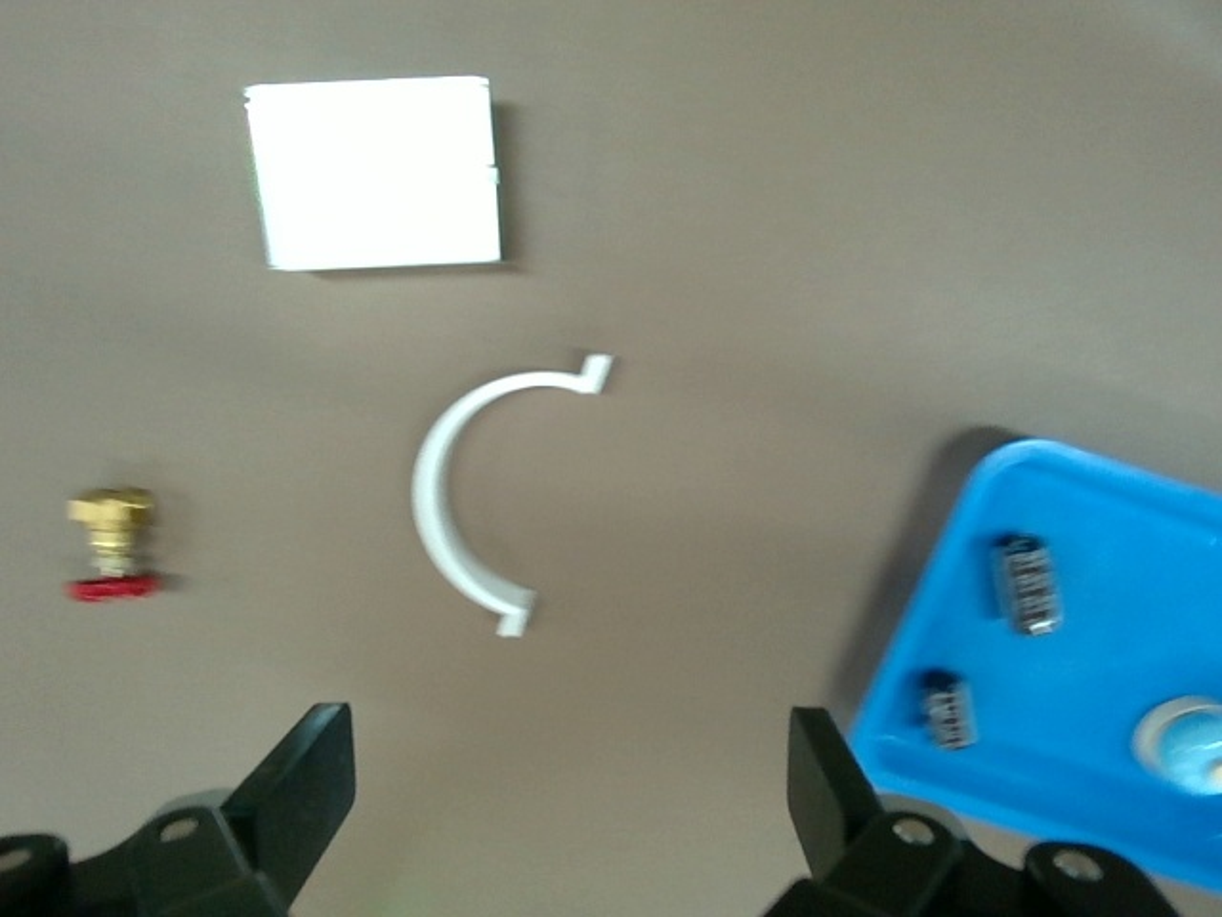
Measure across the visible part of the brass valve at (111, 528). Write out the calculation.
True span ≈ 6.0 cm
Endpoints: (111, 490), (111, 575)
Apparent span = 575 - 490 = 85 px
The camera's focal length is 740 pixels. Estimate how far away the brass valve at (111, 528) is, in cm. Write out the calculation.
Depth = focal length · true span / apparent span = 740 · 6.0 / 85 = 52.2 cm
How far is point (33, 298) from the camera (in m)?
0.477
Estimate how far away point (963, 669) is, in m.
0.512
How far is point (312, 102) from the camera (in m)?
0.403
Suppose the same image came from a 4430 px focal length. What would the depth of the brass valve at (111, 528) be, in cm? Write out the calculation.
Depth = focal length · true span / apparent span = 4430 · 6.0 / 85 = 312.7 cm
